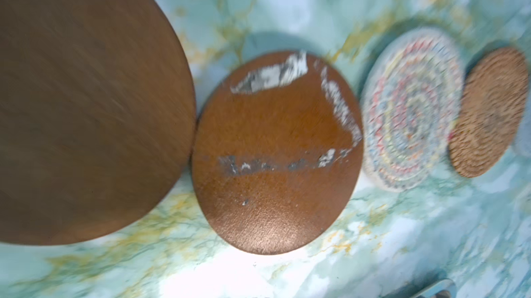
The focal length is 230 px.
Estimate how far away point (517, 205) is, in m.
0.289
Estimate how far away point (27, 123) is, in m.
0.081
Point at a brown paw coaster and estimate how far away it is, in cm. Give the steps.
Pixel: (277, 154)
Endpoints: (277, 52), (277, 253)
Apparent size = 253 - 52 = 201 px
True size ≈ 10.5 cm
Depth = focal length × true size / apparent size = 230 × 10.5 / 201 = 12.0 cm
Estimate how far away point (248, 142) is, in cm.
11.5
